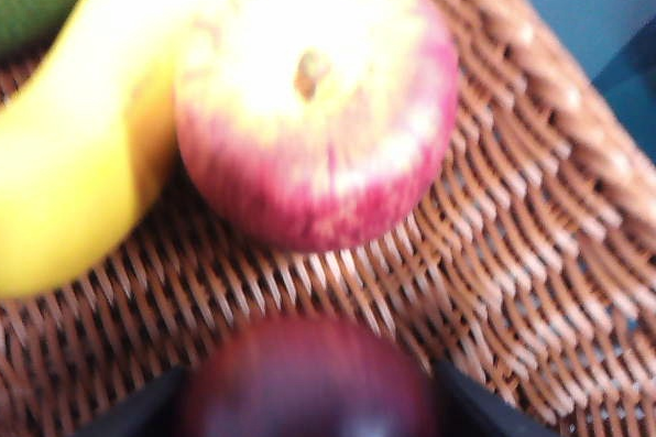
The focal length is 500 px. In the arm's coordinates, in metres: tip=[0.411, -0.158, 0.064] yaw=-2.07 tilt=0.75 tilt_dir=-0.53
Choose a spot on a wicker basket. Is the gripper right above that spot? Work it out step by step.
Wicker basket: pixel (524, 246)
Spot straight below the gripper: (316, 377)
Gap right in the image ≈ 0.057 m
Gap up in the image ≈ 0.036 m
Image right, in the arm's axes = (cos(yaw), sin(yaw)) = (cos(-2.07), sin(-2.07)) = (-0.479, -0.878)
Image up, in the arm's axes = (-sin(yaw), cos(yaw)) = (0.878, -0.479)
Move = gap right × image right + gap up × image up = 0.057 × (-0.479, -0.878) + 0.036 × (0.878, -0.479) = (0.004, -0.067) m
Goal = tip + move = (0.411, -0.158) + (0.004, -0.067) = (0.415, -0.225) m
Distance to move = √(0.004² + (-0.067)²) = 0.067 m
Lined up (within 0.02 m)? 0.067 ≥ 0.02, so no
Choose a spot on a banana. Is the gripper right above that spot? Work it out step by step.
Banana: pixel (63, 179)
Spot straight below the gripper: (316, 377)
Gap right in the image ≈ -0.054 m
Gap up in the image ≈ 0.036 m
Image right, in the arm's axes = (cos(yaw), sin(yaw)) = (cos(-2.07), sin(-2.07)) = (-0.479, -0.878)
Image up, in the arm's axes = (-sin(yaw), cos(yaw)) = (0.878, -0.479)
Move = gap right × image right + gap up × image up = -0.054 × (-0.479, -0.878) + 0.036 × (0.878, -0.479) = (0.057, 0.030) m
Goal = tip + move = (0.411, -0.158) + (0.057, 0.030) = (0.468, -0.128) m
Distance to move = √(0.057² + 0.030²) = 0.064 m
Lined up (within 0.02 m)? 0.064 ≥ 0.02, so no
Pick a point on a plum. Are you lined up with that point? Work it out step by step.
Plum: pixel (309, 423)
Spot straight below the gripper: (316, 377)
Gap right in the image ≈ -0.002 m
Gap up in the image ≈ -0.013 m
Image right, in the arm's axes = (cos(yaw), sin(yaw)) = (cos(-2.07), sin(-2.07)) = (-0.479, -0.878)
Image up, in the arm's axes = (-sin(yaw), cos(yaw)) = (0.878, -0.479)
Move = gap right × image right + gap up × image up = -0.002 × (-0.479, -0.878) + (-0.013) × (0.878, -0.479) = (-0.010, 0.008) m
Goal = tip + move = (0.411, -0.158) + (-0.010, 0.008) = (0.401, -0.150) m
Distance to move = √((-0.010)² + 0.008²) = 0.013 m
Lined up (within 0.02 m)? 0.013 < 0.02, so yes
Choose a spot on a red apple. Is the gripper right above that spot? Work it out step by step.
Red apple: pixel (315, 115)
Spot straight below the gripper: (316, 377)
Gap right in the image ≈ -0.001 m
Gap up in the image ≈ 0.047 m
Image right, in the arm's axes = (cos(yaw), sin(yaw)) = (cos(-2.07), sin(-2.07)) = (-0.479, -0.878)
Image up, in the arm's axes = (-sin(yaw), cos(yaw)) = (0.878, -0.479)
Move = gap right × image right + gap up × image up = -0.001 × (-0.479, -0.878) + 0.047 × (0.878, -0.479) = (0.042, -0.022) m
Goal = tip + move = (0.411, -0.158) + (0.042, -0.022) = (0.453, -0.180) m
Distance to move = √(0.042² + (-0.022)²) = 0.047 m
Lined up (within 0.02 m)? 0.047 ≥ 0.02, so no
